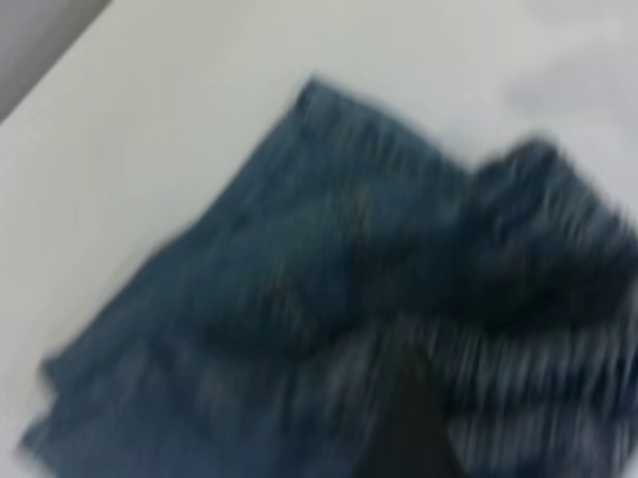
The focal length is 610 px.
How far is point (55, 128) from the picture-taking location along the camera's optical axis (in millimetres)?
377

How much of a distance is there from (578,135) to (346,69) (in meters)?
0.136

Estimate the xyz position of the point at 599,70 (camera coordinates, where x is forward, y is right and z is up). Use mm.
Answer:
(343, 152, 98)

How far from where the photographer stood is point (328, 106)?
358mm

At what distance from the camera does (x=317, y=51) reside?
368 mm

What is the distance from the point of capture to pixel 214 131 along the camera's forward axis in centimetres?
36.3

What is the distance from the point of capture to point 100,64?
15.15 inches

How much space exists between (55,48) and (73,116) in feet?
0.266

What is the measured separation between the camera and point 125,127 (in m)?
0.371

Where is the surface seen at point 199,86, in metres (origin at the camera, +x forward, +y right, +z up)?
(0.372, -0.076, 0.097)

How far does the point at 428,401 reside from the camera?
10.1 cm

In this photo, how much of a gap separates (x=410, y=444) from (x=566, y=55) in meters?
0.319

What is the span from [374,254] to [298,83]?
118mm

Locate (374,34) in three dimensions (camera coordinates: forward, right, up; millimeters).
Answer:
(366, 29, 127)

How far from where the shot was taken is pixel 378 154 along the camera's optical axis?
1.129 feet

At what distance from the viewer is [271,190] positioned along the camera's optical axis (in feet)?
1.142

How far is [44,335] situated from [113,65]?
0.555 ft

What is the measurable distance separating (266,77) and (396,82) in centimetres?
7.8
